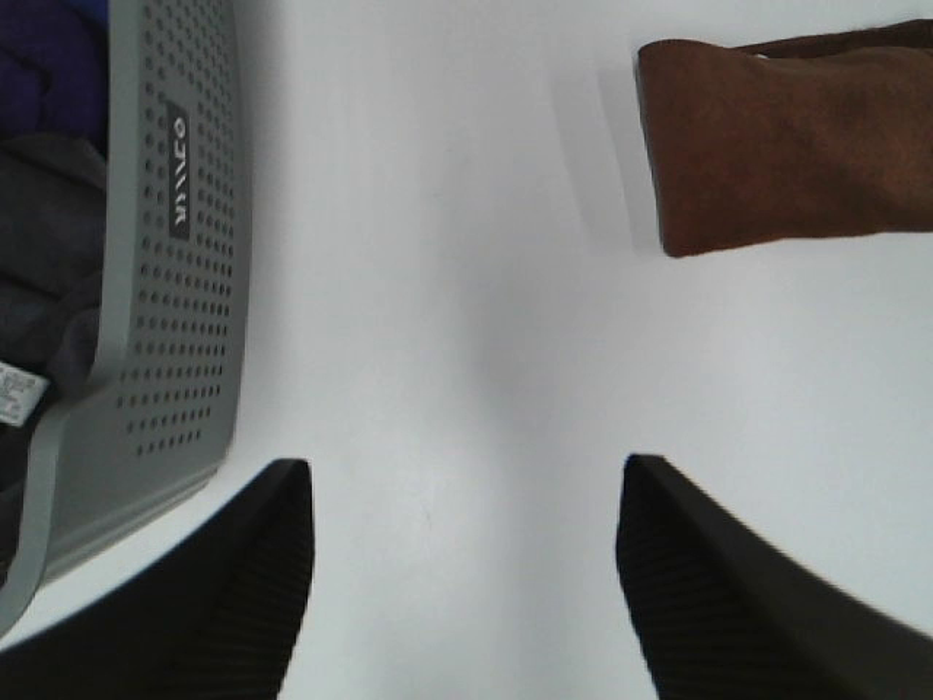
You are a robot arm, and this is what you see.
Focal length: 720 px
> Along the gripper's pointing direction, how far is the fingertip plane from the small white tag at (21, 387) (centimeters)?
24.1 centimeters ahead.
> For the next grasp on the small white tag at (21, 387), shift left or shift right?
For the small white tag at (21, 387), it's left.
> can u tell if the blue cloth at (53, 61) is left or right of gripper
I'd say left.
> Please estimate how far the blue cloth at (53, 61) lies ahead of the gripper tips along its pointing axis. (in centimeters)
Approx. 30.2 centimeters.
